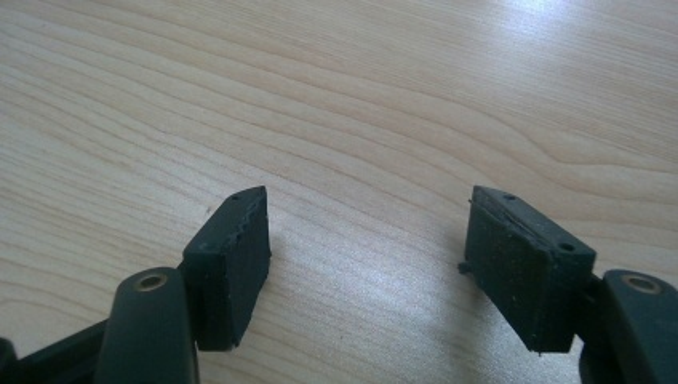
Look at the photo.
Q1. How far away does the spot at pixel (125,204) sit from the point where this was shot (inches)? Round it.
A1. Around 5 in.

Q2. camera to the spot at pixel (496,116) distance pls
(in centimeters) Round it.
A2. Around 14 cm.

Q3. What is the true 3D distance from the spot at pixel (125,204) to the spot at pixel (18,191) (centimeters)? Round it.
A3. Around 4 cm.

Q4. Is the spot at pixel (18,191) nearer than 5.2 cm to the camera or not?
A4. No.

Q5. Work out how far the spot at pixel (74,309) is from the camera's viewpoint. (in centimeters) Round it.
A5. Around 10 cm.

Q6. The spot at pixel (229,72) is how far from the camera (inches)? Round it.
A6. Around 6 in.

